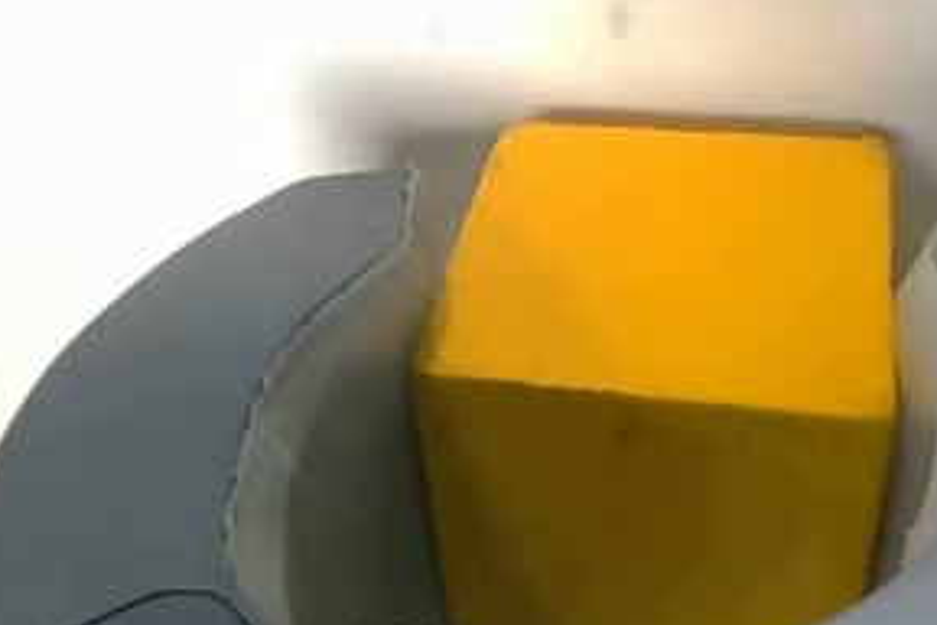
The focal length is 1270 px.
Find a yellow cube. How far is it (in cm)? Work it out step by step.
Position in the image: (668, 382)
Endpoints: (414, 389), (895, 408)
Size in pixels = √((895 - 414)² + (408 - 389)²) = 481 px
Actual size ≈ 3.9 cm
Distance = focal length × actual size / size in pixels = 1270 × 3.9 / 481 = 10.3 cm
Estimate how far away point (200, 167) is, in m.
0.16
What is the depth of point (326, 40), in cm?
14.6
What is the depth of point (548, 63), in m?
0.14
